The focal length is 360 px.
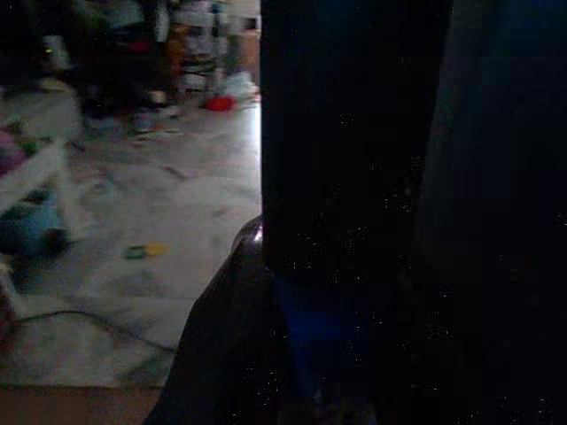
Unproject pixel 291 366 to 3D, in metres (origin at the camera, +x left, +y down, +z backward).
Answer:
(-0.001, 0.030, -0.067)

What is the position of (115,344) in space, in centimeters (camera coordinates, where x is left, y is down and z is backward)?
(46.5, 37.4, -97.6)

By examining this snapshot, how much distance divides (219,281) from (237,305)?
0.033 feet

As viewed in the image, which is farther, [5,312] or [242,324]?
[5,312]

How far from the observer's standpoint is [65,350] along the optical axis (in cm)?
95.1

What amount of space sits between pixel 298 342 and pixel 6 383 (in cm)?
112.5

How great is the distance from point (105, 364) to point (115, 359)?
25mm

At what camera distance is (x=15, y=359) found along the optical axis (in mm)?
918

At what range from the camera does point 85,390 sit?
2.856ft

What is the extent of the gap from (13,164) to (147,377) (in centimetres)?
67.8

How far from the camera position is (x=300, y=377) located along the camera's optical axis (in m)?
0.068

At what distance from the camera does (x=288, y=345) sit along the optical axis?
0.215 ft

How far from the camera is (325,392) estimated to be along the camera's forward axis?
0.069 metres

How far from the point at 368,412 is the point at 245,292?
3.5 centimetres

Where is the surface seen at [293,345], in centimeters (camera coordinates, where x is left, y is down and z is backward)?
(-0.1, 2.5, -6.5)

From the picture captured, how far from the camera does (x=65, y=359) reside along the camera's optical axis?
0.927 meters

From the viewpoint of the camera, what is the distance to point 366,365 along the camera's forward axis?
0.067 m

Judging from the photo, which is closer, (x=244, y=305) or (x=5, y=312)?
(x=244, y=305)

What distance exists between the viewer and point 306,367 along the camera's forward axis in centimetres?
6.7

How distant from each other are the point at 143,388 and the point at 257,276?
0.989m
